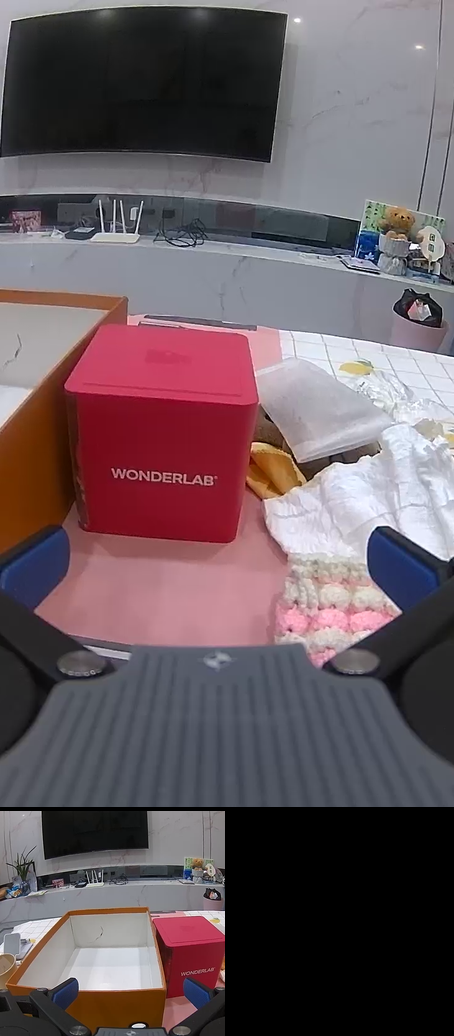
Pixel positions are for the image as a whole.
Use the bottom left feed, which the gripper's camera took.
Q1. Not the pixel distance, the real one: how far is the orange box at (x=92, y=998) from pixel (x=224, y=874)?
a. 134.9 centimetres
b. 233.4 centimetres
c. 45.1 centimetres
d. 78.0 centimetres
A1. b

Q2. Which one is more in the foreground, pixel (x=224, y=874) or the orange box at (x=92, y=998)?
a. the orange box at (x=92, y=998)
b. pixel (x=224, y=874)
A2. a

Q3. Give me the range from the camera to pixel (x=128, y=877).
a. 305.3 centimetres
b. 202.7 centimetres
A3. b

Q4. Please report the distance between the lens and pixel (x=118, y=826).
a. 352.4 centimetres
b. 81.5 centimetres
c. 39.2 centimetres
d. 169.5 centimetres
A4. d

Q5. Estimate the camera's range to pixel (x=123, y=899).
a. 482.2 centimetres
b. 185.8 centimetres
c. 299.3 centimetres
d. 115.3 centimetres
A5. b

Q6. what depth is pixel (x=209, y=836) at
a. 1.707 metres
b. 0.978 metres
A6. a

